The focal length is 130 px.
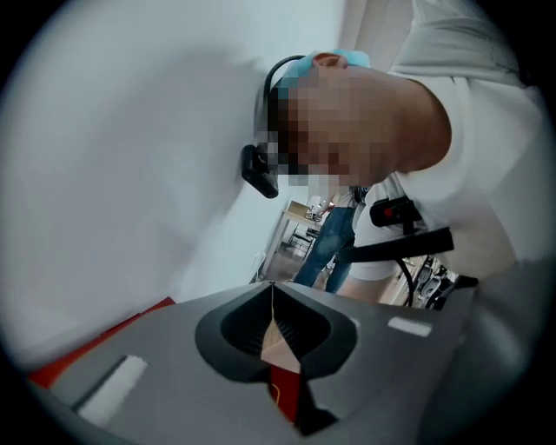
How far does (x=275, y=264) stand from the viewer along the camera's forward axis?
6.553ft

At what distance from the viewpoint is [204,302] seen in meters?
0.07

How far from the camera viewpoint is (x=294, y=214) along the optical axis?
1206 millimetres

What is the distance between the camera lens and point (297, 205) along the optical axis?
50.34 inches

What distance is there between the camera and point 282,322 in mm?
91
